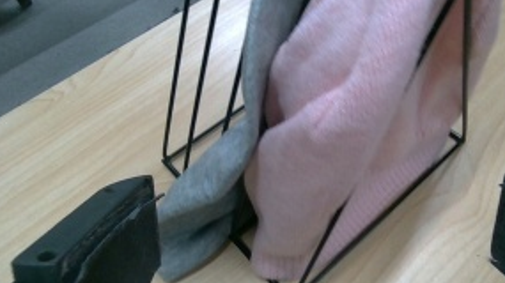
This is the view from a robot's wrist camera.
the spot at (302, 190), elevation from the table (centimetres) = 10.7
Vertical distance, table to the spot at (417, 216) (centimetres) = 0.0
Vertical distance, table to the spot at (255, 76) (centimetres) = 13.5
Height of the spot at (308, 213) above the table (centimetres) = 9.0
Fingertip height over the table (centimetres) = 15.6
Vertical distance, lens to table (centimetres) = 25.5
